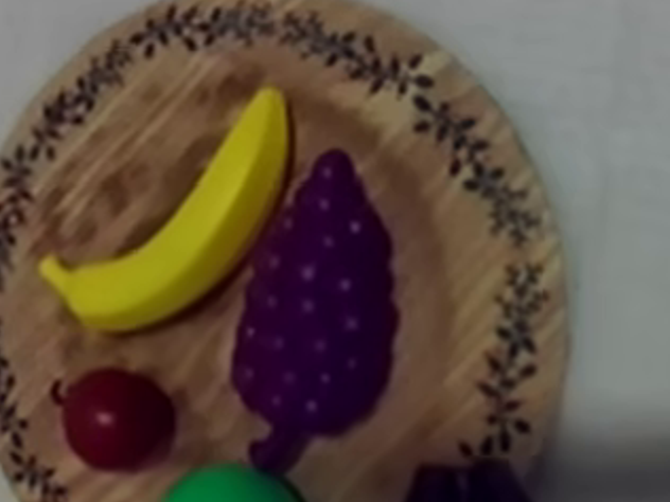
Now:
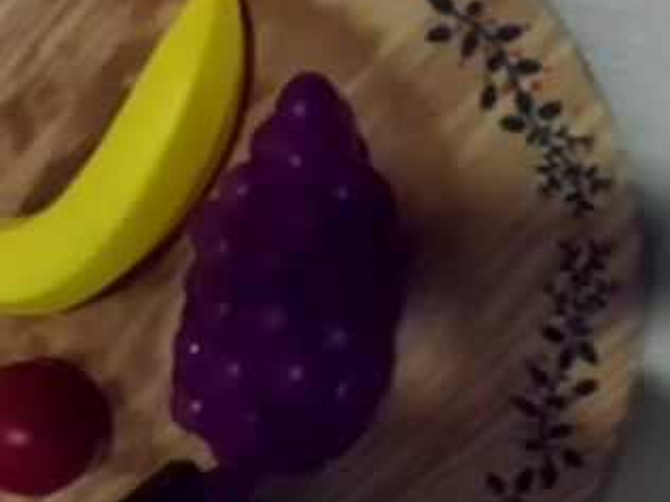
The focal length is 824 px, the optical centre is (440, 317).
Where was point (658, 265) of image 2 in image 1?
[579, 283]
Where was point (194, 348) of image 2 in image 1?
[251, 332]
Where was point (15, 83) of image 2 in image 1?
[116, 163]
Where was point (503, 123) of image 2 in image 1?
[465, 185]
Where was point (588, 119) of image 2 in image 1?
[522, 178]
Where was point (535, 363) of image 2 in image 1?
[492, 355]
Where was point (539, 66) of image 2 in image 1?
[489, 144]
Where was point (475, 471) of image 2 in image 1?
[450, 441]
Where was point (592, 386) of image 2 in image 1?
[533, 370]
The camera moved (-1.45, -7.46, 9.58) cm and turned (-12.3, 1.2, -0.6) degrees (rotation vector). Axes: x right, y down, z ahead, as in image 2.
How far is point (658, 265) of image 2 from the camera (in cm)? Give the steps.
Match in image 1: (579, 283)
Lens distortion: small
Without the rotation = (579, 283) rotated by (12.3, -1.2, 0.6) degrees = (567, 103)
Parallax in y = 103 − 265 = -162 px
Pixels from centre = 103 − 317 = -214 px
Depth = (focal length × move down − pixels from centre × move ahead) / parallax = (824 × (-7.46) − (-214) × 9.58) / (-162) = (-6147.04 − (-2050.12)) / (-162) = -4096.92 / (-162) = 25.3 cm
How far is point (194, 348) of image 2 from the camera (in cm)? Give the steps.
Match in image 1: (251, 332)
Lens distortion: too large to triangulate
Depth ≈ 22.8 cm
